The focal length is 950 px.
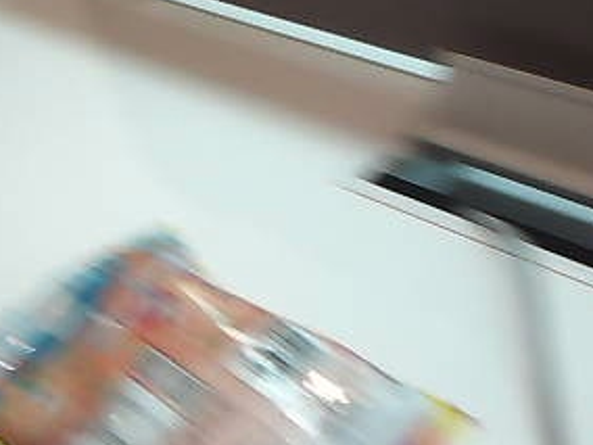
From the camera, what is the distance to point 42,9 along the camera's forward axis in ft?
2.79

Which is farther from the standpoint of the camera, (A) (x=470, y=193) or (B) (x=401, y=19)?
(B) (x=401, y=19)

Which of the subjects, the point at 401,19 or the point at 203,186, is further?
the point at 401,19

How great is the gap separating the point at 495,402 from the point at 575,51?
26.2 centimetres

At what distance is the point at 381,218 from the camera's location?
0.61 metres

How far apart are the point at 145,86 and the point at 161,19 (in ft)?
0.40

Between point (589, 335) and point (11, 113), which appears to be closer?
point (589, 335)

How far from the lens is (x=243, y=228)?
0.60m

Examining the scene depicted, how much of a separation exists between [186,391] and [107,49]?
1.613 feet

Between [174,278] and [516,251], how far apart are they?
0.26 metres

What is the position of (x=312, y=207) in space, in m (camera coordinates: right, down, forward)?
(0.010, -0.009, 0.616)

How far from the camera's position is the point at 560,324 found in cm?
53.9

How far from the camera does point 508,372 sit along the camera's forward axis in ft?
1.68

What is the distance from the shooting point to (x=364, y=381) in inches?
14.78

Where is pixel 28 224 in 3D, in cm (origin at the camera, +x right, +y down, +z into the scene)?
(-17.2, 0.2, 59.7)

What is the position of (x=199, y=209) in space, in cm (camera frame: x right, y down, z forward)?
(-6.2, -0.8, 61.2)

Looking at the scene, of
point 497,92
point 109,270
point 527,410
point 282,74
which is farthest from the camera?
point 282,74

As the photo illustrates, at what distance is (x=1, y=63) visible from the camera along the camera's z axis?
30.25 inches

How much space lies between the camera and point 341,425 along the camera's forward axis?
35.9 centimetres

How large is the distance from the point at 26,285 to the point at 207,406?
23.6 cm

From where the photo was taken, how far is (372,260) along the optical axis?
1.890 feet

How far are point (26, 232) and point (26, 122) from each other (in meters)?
0.13

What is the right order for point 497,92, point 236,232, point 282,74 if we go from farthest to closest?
point 282,74 > point 497,92 > point 236,232
